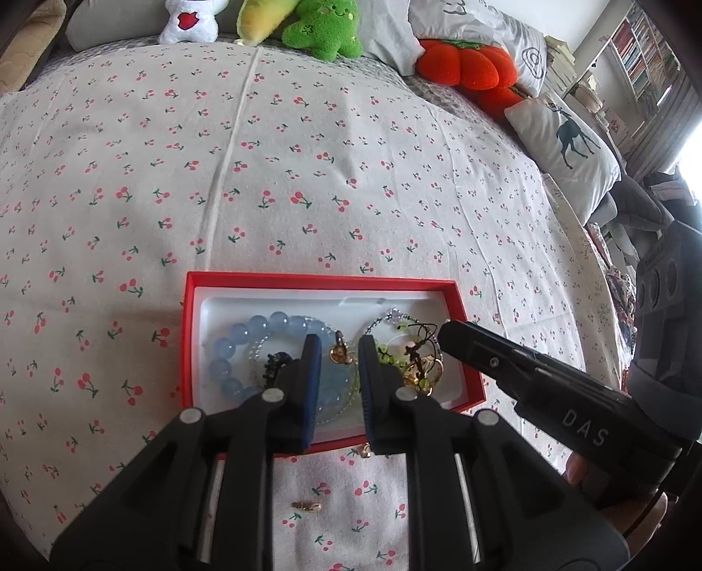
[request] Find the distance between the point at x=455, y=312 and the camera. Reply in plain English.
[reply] In camera coordinates, the point at x=455, y=312 has a depth of 18.4 cm.
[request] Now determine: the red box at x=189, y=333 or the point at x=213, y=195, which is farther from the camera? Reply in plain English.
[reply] In terms of distance to the camera, between the red box at x=189, y=333 and the point at x=213, y=195 the larger belongs to the point at x=213, y=195.
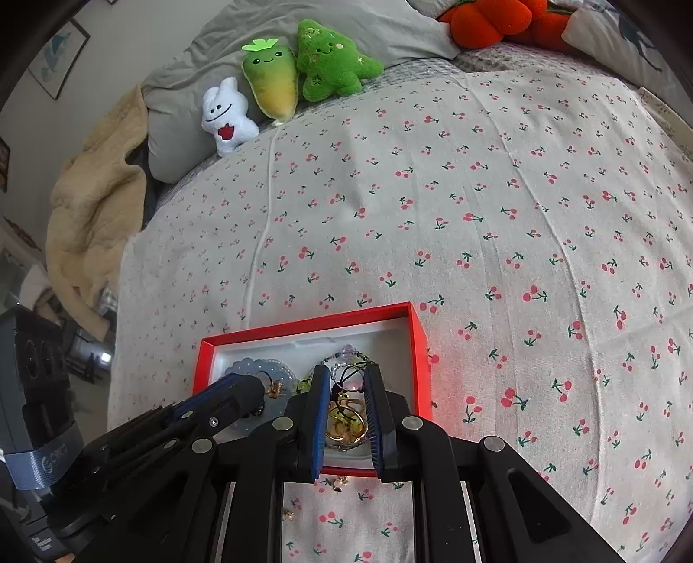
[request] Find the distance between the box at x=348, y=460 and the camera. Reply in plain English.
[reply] In camera coordinates, the box at x=348, y=460 has a depth of 13.2 cm.
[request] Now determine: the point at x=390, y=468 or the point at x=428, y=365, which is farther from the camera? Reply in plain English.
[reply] In terms of distance to the camera, between the point at x=390, y=468 and the point at x=428, y=365 the larger belongs to the point at x=428, y=365.
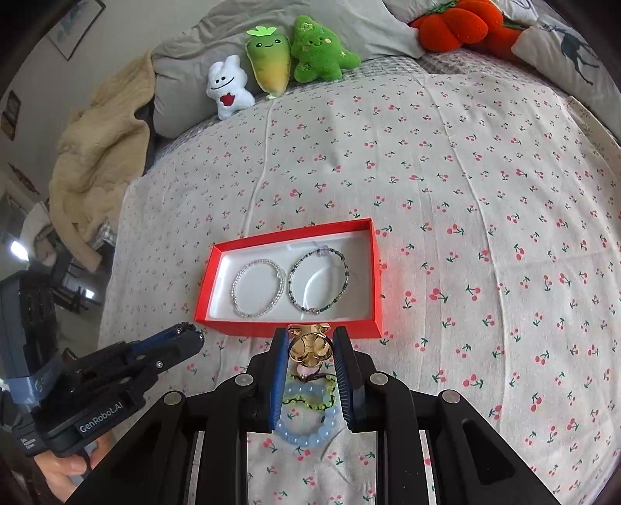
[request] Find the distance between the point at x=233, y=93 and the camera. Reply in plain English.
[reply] In camera coordinates, the point at x=233, y=93 has a depth of 46.9 cm.
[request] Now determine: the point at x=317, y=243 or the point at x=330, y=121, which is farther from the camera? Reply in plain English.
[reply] In terms of distance to the camera, between the point at x=317, y=243 and the point at x=330, y=121 the larger belongs to the point at x=330, y=121.
